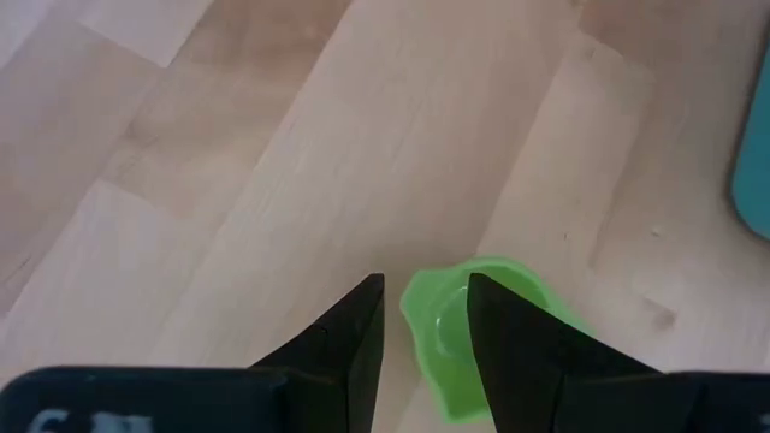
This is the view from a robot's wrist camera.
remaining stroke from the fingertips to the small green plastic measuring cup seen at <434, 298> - 2 centimeters
